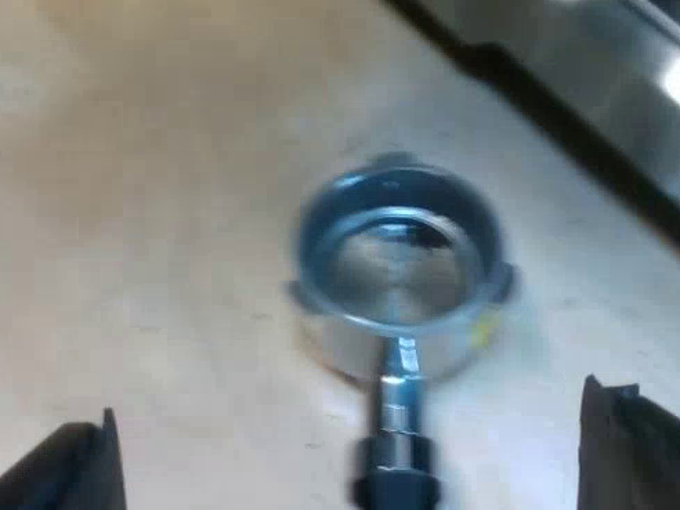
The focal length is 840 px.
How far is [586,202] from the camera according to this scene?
0.288 m

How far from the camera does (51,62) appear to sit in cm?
31.7

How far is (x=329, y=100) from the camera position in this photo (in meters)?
0.309

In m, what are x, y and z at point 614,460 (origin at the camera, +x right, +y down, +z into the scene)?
(0.033, 0.025, 0.103)

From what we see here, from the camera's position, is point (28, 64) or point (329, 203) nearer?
point (329, 203)

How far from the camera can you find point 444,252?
0.262 metres

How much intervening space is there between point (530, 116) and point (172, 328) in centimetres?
14.7

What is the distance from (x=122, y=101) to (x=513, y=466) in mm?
185

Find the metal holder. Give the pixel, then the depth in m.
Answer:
(398, 263), 0.265 m

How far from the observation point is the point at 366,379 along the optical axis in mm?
240

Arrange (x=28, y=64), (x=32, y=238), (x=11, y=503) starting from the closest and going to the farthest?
1. (x=11, y=503)
2. (x=32, y=238)
3. (x=28, y=64)

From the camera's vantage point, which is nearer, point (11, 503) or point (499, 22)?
point (11, 503)

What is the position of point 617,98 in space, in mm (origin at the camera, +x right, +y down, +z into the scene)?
(84, -47, 261)

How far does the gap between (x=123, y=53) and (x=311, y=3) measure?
7.4cm

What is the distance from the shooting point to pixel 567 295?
0.269m

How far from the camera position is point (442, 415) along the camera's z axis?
0.812ft

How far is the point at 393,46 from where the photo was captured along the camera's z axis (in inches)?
12.72

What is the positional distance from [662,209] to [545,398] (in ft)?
0.272
